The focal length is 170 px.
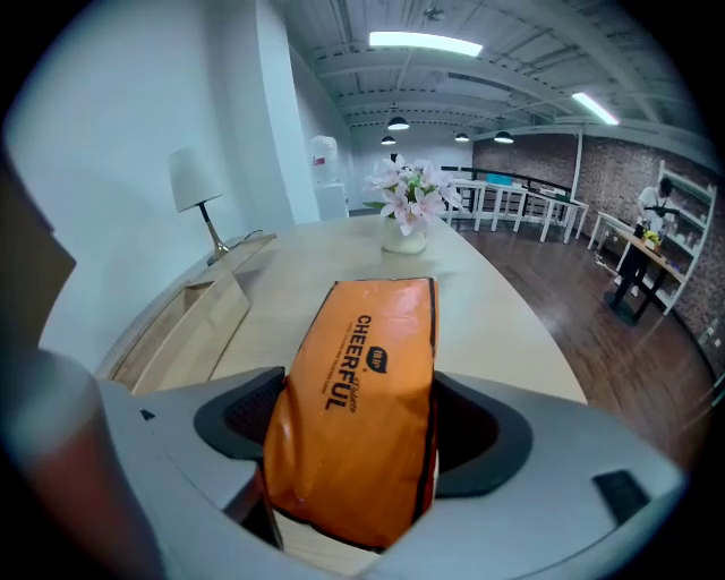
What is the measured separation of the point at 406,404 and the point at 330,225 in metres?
0.615

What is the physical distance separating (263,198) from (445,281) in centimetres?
111.5

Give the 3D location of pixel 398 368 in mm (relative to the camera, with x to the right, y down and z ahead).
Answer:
(23, 49, 96)

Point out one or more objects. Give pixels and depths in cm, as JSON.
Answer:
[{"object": "pack", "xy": [364, 385], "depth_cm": 9.4}]

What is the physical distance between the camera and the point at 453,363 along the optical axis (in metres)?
0.161

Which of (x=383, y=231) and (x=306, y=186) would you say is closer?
(x=383, y=231)

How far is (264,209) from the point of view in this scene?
94.2cm

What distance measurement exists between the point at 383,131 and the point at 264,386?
18.745ft

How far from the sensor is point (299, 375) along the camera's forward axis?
10.0 cm

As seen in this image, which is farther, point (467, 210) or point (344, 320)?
point (467, 210)

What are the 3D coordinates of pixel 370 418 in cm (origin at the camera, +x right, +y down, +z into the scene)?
(0.6, 7.3, 8.1)

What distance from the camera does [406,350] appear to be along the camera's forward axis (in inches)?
3.95

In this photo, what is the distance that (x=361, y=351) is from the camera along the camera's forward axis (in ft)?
0.337

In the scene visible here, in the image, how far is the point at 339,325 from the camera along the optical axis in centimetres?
11.4

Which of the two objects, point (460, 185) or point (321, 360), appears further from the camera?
point (460, 185)

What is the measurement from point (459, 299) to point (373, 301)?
0.178 m

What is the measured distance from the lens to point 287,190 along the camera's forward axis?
905mm

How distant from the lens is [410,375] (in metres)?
0.093
